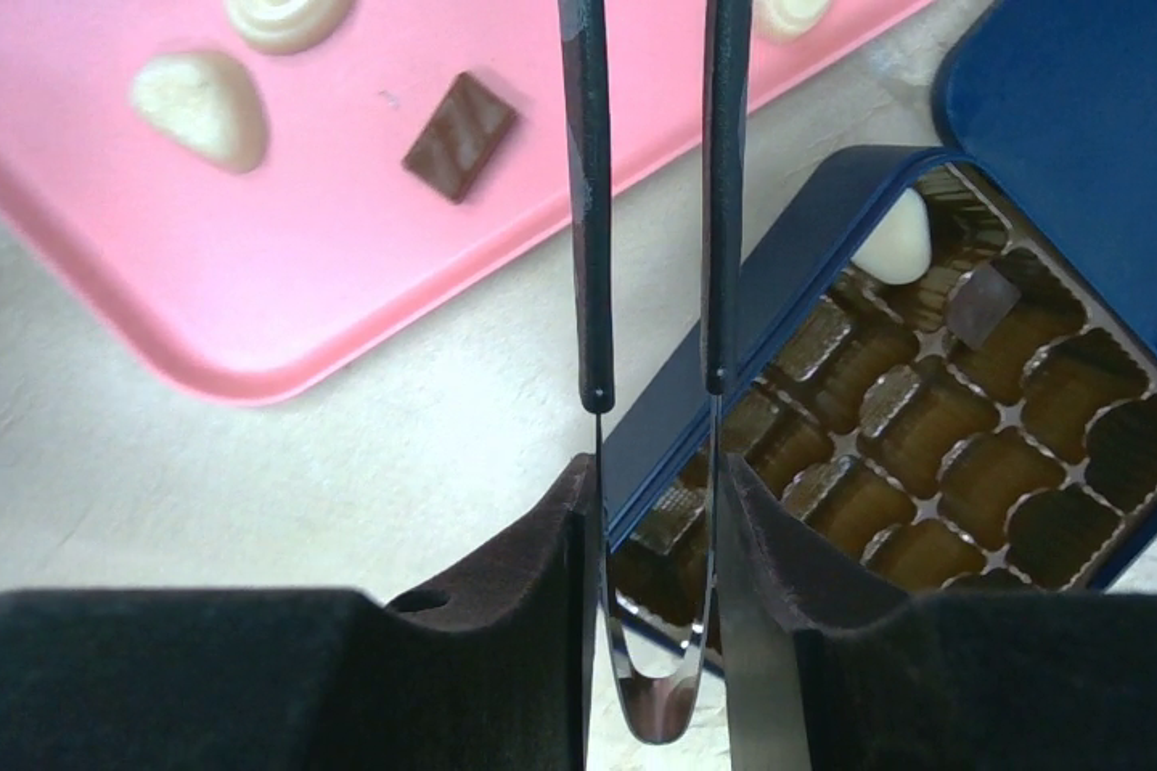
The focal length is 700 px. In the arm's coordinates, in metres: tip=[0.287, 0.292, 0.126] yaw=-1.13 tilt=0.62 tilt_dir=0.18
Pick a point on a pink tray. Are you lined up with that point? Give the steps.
Pink tray: pixel (259, 272)
Going straight down, the gripper lands at: (605, 348)
Error right in the image ≈ -0.110 m
Error up in the image ≈ 0.031 m
Image right, in the arm's axes = (cos(yaw), sin(yaw)) = (cos(-1.13), sin(-1.13)) = (0.427, -0.904)
Image up, in the arm's axes = (-sin(yaw), cos(yaw)) = (0.904, 0.427)
Move = error right × image right + error up × image up = -0.110 × (0.427, -0.904) + 0.031 × (0.904, 0.427) = (-0.019, 0.113) m
Target = tip + move = (0.287, 0.292) + (-0.019, 0.113) = (0.268, 0.405) m
Length of the move = √((-0.019)² + 0.113²) = 0.115 m
Lined up (within 0.02 m)? 0.115 ≥ 0.02, so no
